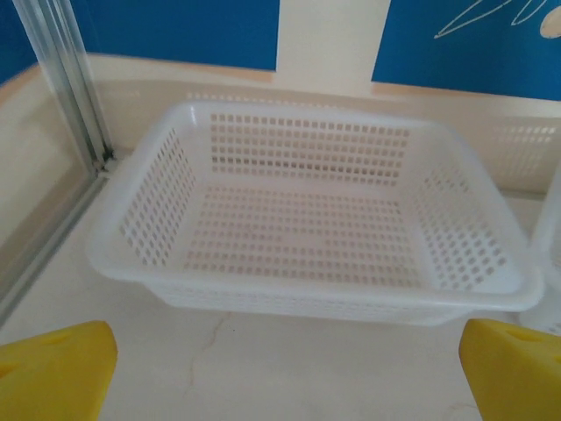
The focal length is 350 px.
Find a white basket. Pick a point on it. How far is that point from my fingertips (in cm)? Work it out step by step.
Where the fingertips would meet: at (286, 338), depth ~ 9.4 cm
White basket: at (256, 208), depth ~ 43.0 cm
Forward = object depth - fingertip depth = 43.0 - 9.4 = 33.6 cm
Right of the fingertips ~ -3.2 cm
Down from the fingertips ~ -3.7 cm
Straight-line distance = sqrt(forward**2 + right**2 + down**2) = sqrt(33.6**2 + (-3.2)**2 + (-3.7)**2) = 34.0 cm
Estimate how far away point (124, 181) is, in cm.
31.0
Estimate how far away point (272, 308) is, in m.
0.307
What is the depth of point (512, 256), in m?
0.278
